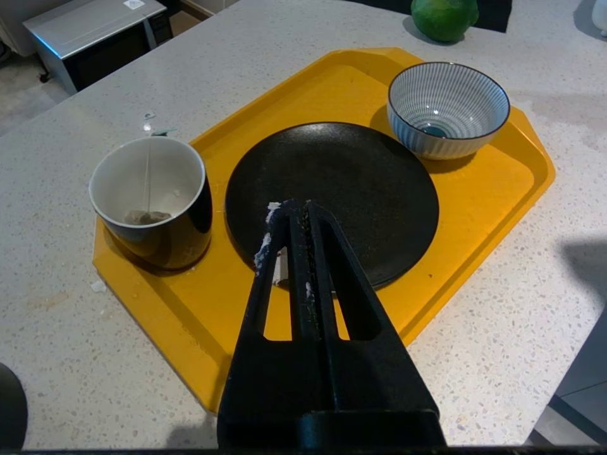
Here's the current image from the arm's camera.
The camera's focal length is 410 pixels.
| the striped bowl width estimate | 4.6 in |
| sensor-to-yellow tray distance | 16.6 in |
| the striped bowl z-depth | 17.9 in |
| the mug or the black plate farther away | the black plate |
